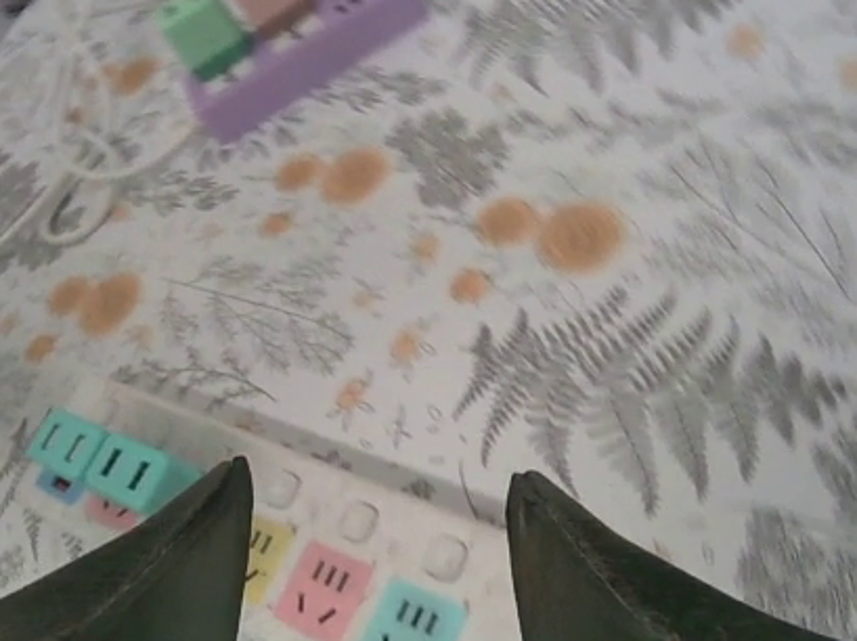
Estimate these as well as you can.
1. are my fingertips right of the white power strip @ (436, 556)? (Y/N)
N
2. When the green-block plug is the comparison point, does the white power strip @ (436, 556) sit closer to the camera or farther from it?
closer
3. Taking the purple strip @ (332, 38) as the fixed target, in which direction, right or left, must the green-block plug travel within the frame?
right
